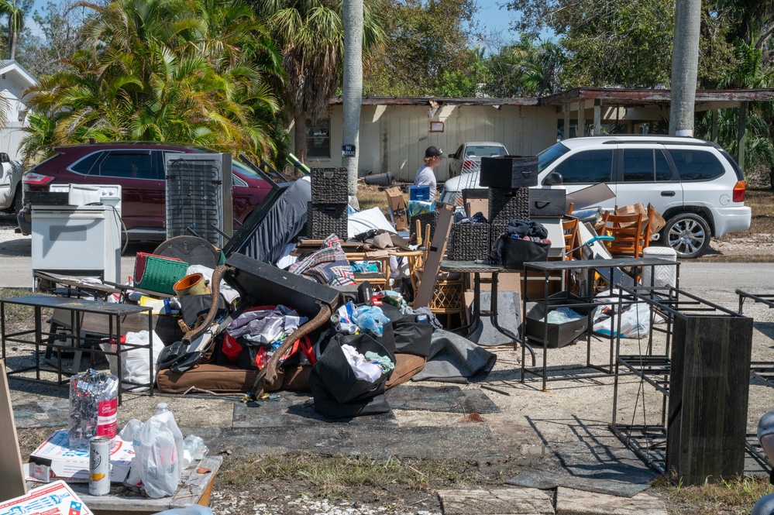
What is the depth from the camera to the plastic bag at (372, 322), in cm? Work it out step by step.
Edges: (352, 311), (388, 322)
Actual span across the line of sight ≈ 30.0 cm
Span in pixels = √((388 − 352)² + (322 − 311)²) = 38 px
Focal length ≈ 770 px
Distance = focal length × actual span / span in pixels = 770 × 30.0 / 38 = 607.9 cm
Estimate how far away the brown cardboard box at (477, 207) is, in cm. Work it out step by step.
Edges: (466, 208), (488, 208)
Actual span across the line of sight ≈ 26.9 cm
Span in pixels = 488 − 466 = 22 px
Distance = focal length × actual span / span in pixels = 770 × 26.9 / 22 = 941.5 cm
